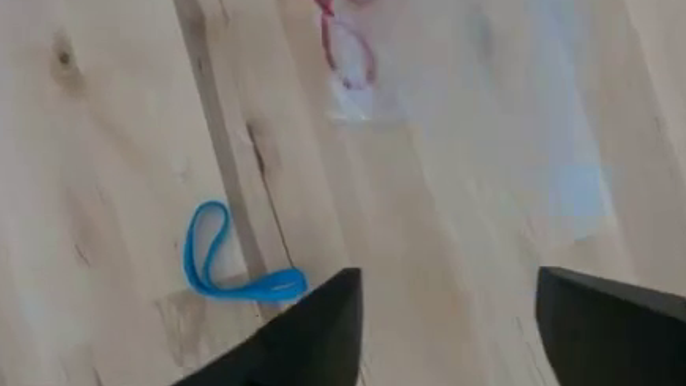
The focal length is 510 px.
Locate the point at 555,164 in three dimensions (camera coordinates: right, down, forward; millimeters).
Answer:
(104, -14, 240)

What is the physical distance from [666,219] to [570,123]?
6.9cm

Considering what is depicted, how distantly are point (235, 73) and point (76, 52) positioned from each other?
0.222ft

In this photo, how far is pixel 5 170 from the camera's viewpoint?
0.750ft

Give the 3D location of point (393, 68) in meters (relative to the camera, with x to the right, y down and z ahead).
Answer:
(0.024, -0.059, 0.241)

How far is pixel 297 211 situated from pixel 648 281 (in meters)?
0.174

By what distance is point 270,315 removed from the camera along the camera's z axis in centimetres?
22.7

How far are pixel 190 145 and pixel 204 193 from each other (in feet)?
0.072

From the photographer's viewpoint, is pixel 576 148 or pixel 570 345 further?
pixel 576 148

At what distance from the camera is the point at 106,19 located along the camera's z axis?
0.779 feet

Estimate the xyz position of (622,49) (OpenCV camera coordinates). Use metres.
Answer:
(0.143, -0.074, 0.248)

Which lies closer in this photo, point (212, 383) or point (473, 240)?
point (212, 383)

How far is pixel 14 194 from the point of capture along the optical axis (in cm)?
22.8

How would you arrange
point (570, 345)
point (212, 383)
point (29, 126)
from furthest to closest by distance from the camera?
point (29, 126)
point (570, 345)
point (212, 383)

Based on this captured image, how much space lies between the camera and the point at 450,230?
0.768 ft

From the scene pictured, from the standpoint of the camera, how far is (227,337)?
0.738 ft

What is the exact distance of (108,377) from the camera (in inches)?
8.71

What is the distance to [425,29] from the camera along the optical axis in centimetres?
24.4

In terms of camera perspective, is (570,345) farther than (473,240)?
No

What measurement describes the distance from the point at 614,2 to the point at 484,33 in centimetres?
7.3

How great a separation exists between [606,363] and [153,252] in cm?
19.5

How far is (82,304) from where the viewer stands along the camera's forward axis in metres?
0.224

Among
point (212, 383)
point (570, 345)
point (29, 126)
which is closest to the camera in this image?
point (212, 383)
